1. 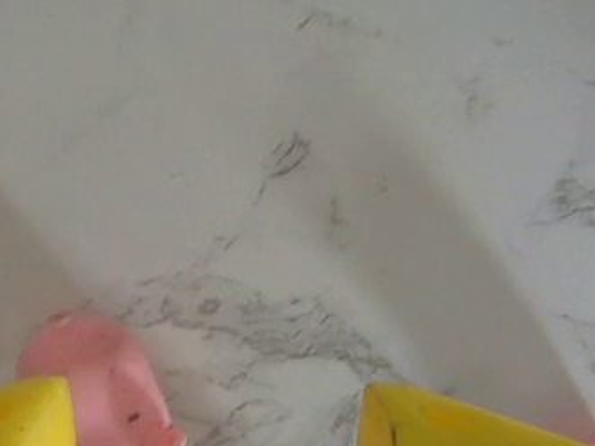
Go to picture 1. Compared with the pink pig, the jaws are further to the right in the image.
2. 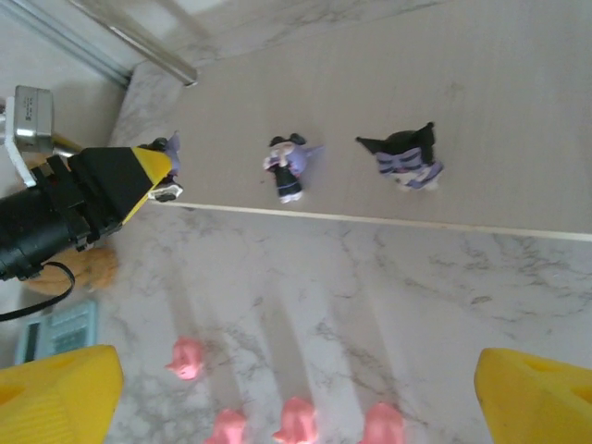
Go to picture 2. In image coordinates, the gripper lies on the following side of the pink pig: right.
